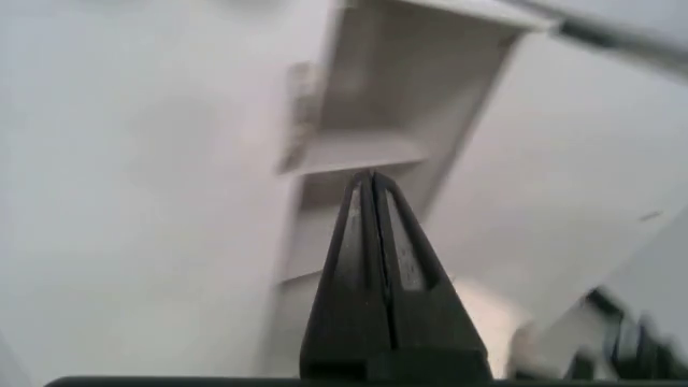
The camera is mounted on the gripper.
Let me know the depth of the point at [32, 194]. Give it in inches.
About 6.1 inches.
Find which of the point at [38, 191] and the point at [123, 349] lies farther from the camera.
The point at [123, 349].
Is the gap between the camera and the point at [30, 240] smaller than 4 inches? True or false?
False.
